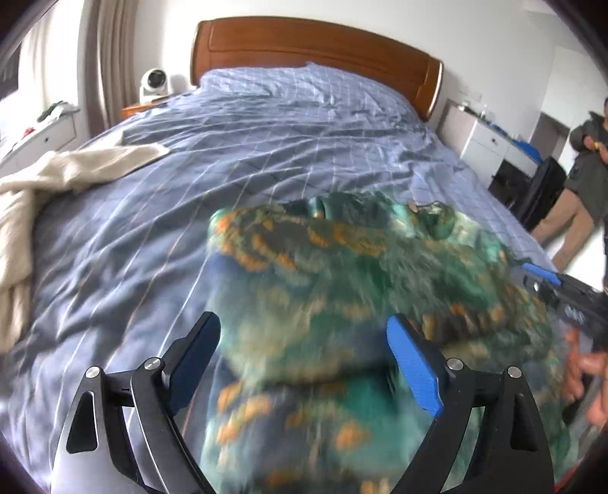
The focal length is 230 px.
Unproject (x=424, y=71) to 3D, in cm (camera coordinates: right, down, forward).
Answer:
(85.2, -123.6, 108.1)

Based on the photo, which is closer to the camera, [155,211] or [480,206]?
[155,211]

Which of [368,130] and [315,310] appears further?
[368,130]

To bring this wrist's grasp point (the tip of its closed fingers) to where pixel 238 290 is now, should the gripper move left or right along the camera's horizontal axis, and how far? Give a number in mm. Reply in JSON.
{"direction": "left", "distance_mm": 52}

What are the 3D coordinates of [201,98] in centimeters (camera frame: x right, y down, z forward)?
(-45.4, -69.6, 82.8)

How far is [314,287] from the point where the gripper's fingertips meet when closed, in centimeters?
7.3

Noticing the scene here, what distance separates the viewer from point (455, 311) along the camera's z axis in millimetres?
195

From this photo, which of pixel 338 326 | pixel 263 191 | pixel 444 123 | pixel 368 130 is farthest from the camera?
pixel 444 123

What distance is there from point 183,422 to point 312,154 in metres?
0.519

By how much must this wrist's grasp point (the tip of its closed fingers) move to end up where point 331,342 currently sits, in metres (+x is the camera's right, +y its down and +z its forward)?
(0.023, 0.035, 0.037)

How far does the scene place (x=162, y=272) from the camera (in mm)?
223

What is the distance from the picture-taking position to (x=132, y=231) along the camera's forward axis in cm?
24.5

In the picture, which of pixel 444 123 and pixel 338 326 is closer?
pixel 338 326

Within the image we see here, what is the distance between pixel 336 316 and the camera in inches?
7.25

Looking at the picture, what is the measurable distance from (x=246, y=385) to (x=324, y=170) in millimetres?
409

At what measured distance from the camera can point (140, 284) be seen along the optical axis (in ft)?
0.679

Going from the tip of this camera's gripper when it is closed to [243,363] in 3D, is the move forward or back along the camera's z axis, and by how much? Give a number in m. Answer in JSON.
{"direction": "forward", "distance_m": 0.024}

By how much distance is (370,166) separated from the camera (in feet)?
1.707

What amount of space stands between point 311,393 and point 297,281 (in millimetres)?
97

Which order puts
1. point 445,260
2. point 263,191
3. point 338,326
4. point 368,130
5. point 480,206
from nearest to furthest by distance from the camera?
point 338,326 → point 445,260 → point 263,191 → point 480,206 → point 368,130

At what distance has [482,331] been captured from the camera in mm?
187

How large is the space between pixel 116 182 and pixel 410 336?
47.0 centimetres

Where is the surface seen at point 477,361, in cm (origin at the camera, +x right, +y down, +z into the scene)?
(18.0, 11.3, 16.7)

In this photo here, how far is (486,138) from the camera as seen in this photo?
1089 millimetres

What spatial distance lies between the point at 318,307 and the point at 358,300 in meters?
0.037

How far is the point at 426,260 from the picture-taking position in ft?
0.805

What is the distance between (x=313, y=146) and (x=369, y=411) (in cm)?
54.9
